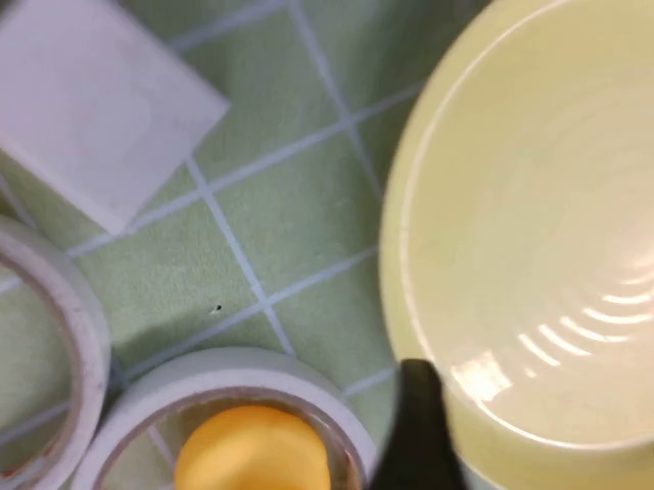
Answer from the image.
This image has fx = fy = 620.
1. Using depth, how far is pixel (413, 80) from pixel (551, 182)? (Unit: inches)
2.2
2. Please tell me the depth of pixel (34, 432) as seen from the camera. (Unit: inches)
7.4
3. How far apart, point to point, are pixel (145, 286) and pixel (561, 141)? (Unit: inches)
5.6
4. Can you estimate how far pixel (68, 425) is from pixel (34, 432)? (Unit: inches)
0.6
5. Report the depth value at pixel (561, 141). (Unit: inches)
8.0
